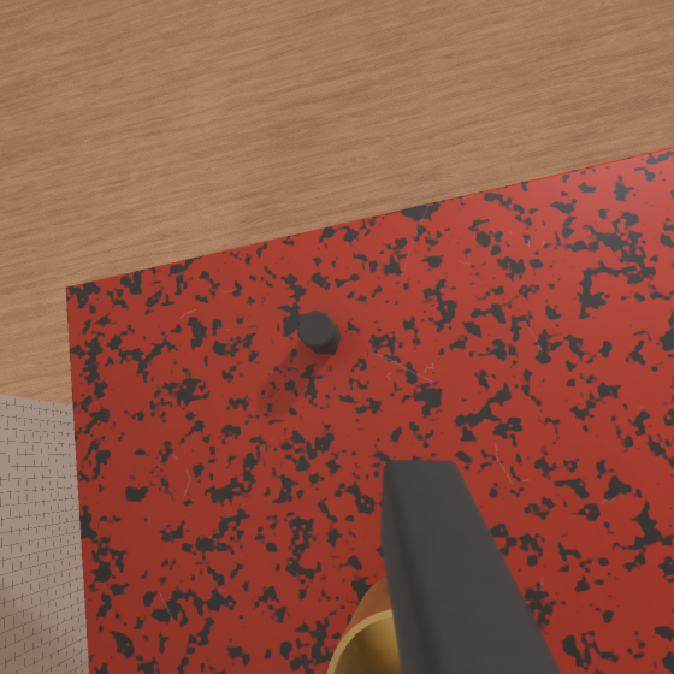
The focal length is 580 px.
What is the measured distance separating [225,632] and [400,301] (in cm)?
23.7

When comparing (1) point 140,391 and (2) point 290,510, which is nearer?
(2) point 290,510

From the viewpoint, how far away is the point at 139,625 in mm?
367

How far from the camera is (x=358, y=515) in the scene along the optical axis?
360 millimetres

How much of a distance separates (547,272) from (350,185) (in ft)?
3.48

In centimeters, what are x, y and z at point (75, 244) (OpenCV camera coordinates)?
(-66.8, -23.5, 146.7)

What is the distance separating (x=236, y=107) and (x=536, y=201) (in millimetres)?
1262

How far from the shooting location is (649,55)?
1324mm

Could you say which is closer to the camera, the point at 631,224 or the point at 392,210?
the point at 631,224

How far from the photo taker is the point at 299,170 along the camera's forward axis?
140.8 cm

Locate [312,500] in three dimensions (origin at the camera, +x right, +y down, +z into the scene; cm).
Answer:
(-1.6, 10.4, 36.6)

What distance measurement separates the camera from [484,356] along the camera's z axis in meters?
0.37

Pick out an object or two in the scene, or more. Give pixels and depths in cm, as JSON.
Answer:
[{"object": "cylinder", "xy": [318, 332], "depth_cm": 35.9}]

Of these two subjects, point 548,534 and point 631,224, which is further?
point 631,224

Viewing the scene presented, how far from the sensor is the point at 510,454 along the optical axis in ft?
1.16

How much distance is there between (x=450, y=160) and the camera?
4.426 feet

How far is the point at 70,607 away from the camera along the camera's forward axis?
80.6 cm

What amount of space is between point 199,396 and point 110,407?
6.6 centimetres
